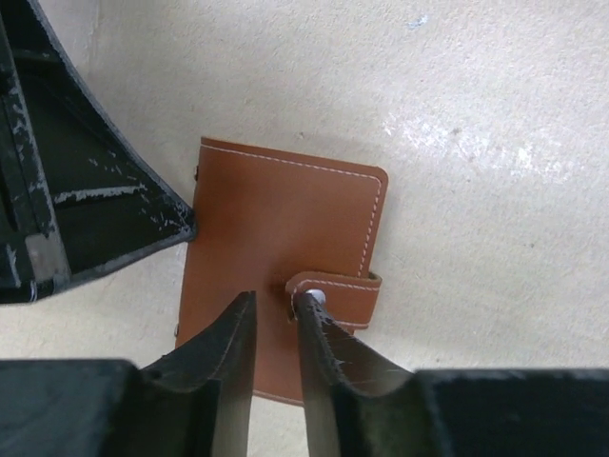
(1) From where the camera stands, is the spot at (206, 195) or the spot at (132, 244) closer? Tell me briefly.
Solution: The spot at (132, 244), I think.
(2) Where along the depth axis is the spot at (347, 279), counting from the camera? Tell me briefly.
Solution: About 16.8 centimetres from the camera.
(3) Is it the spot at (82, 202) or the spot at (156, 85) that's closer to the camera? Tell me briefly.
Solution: The spot at (82, 202) sits closer.
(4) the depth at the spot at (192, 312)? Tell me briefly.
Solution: Looks like 18.4 centimetres.
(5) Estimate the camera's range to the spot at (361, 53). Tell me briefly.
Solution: Roughly 16.4 centimetres.
